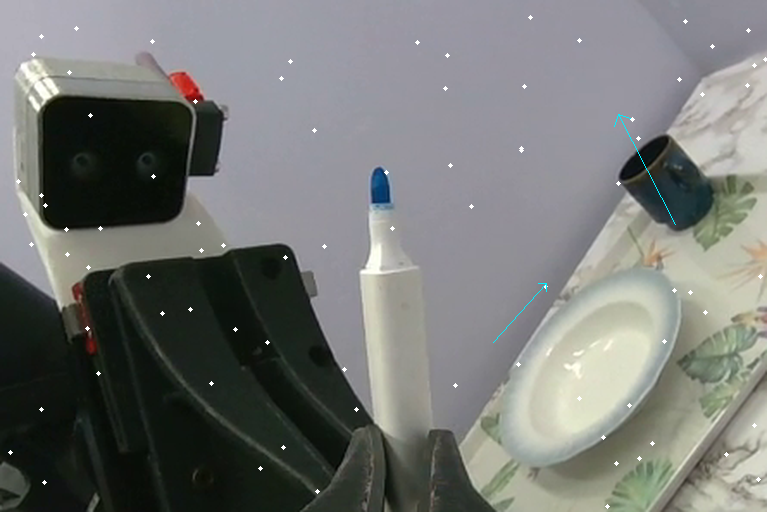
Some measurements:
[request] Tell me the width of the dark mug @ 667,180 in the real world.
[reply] 6.3 cm
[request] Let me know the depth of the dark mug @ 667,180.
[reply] 64.5 cm
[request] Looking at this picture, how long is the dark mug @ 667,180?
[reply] 9.2 cm
